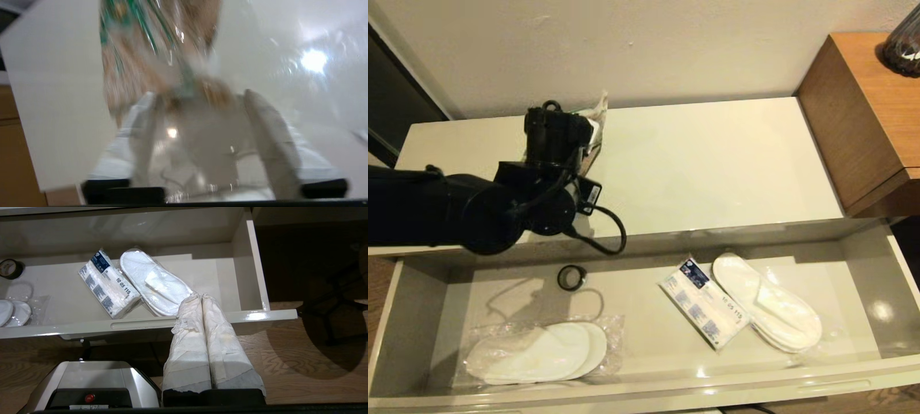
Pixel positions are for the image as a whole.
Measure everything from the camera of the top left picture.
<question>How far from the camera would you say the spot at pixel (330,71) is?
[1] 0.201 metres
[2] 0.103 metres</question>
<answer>1</answer>
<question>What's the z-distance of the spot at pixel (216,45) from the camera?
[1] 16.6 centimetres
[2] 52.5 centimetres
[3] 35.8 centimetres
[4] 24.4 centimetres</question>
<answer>4</answer>
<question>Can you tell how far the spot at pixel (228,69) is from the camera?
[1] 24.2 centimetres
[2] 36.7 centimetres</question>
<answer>1</answer>
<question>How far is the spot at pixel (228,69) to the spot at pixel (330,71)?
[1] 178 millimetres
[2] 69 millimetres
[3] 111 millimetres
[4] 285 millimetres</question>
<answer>3</answer>
